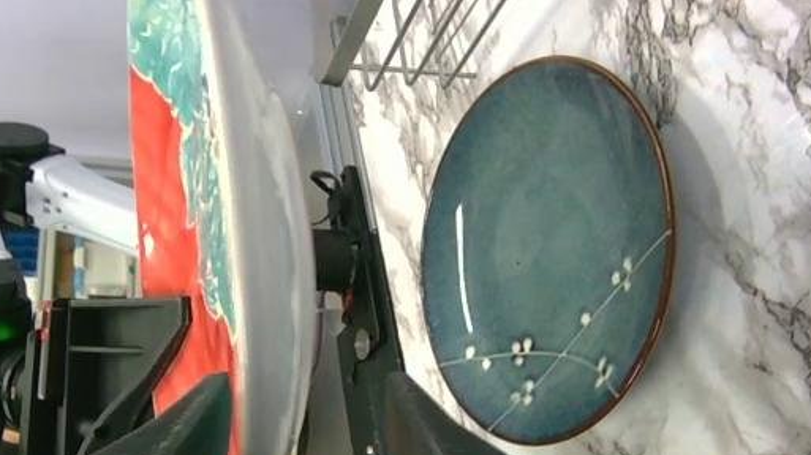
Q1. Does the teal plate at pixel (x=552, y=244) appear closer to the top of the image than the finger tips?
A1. Yes.

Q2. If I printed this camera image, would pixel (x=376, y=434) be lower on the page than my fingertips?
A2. Yes.

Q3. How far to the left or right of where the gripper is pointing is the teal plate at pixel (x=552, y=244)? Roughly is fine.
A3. Should be 0.13 m right.

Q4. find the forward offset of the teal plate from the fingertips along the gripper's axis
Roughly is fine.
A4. Approx. 0.17 m.

